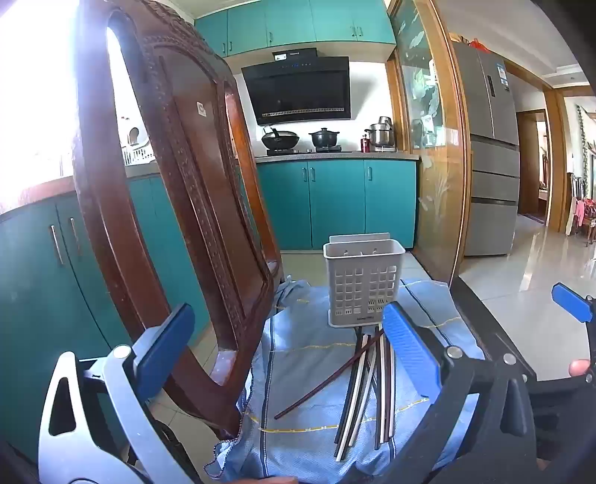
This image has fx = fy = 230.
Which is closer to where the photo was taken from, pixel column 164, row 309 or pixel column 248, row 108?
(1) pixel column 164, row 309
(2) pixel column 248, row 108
1

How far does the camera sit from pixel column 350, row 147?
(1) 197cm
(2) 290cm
1

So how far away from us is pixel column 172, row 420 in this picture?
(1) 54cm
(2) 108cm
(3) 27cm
1

